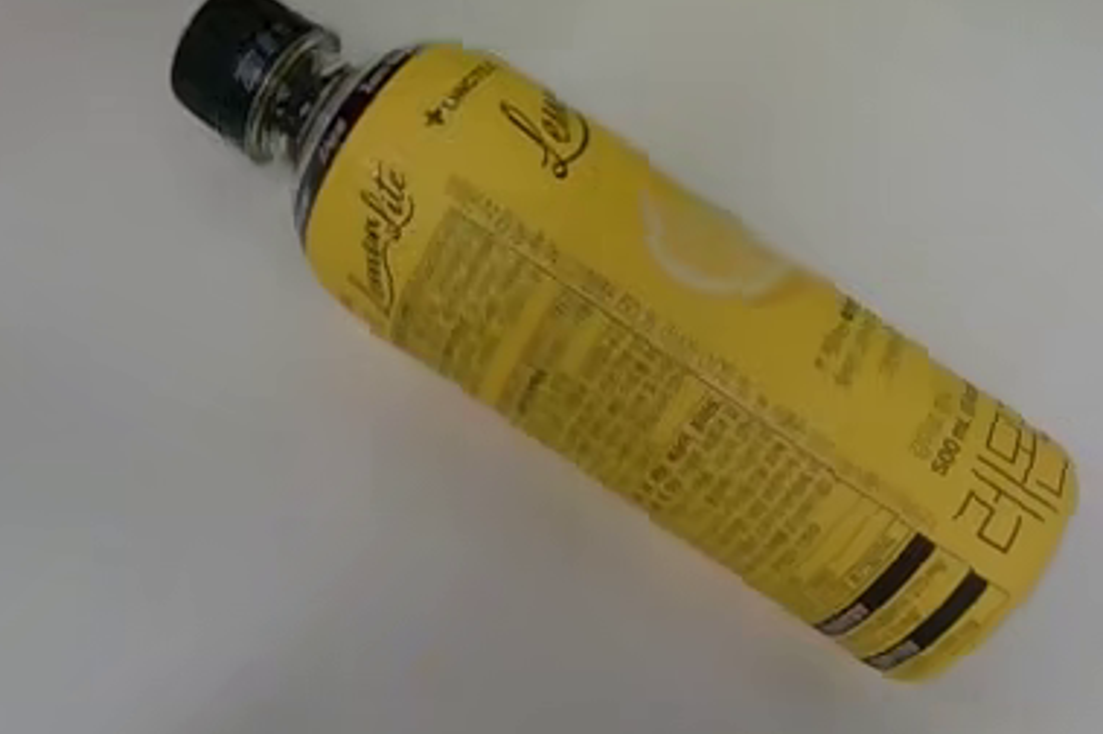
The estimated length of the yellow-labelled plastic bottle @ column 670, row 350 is 207 mm.
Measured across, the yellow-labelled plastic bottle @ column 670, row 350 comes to 59 mm.
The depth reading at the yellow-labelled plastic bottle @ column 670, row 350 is 221 mm.
